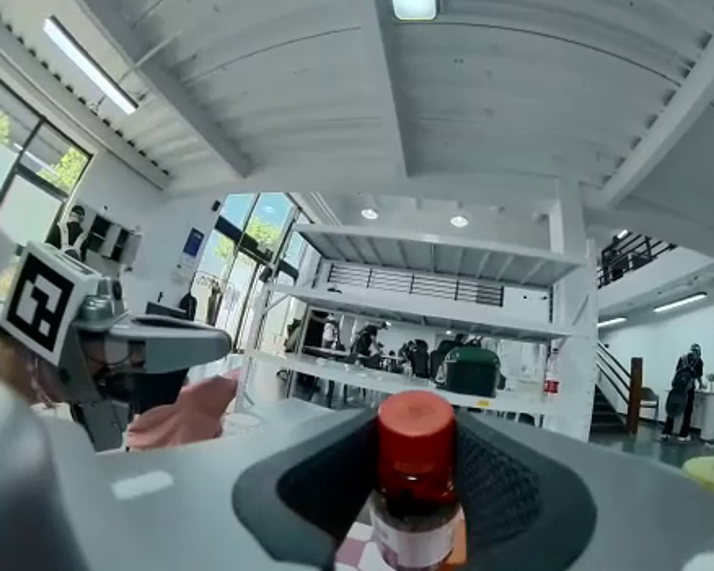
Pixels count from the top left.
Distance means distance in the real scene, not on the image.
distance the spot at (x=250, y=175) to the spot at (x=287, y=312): 17.3 feet
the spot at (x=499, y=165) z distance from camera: 5.9 feet
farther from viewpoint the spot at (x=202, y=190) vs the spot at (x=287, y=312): the spot at (x=287, y=312)
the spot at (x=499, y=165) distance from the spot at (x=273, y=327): 23.0 feet
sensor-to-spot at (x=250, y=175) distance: 9.3 feet
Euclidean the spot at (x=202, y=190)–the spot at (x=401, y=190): 9.2 feet
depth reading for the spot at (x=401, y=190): 7.3 feet
